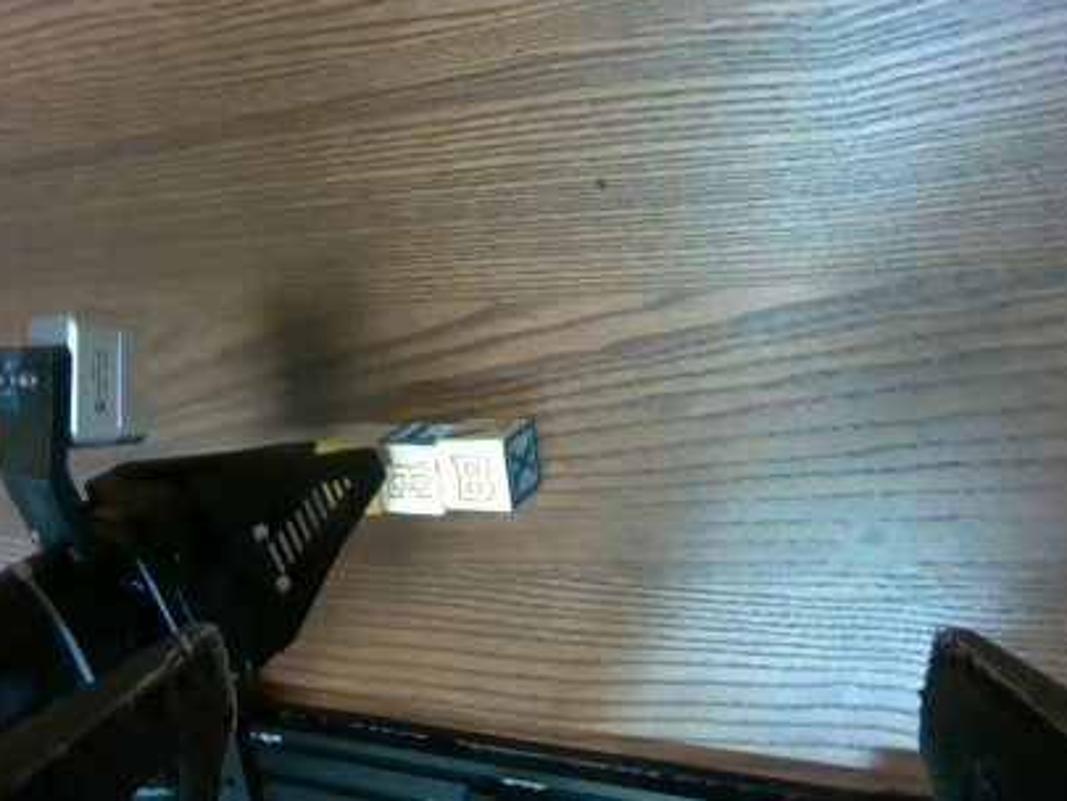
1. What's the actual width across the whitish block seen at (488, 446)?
0.041 m
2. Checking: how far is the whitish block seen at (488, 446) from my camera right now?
0.331 m
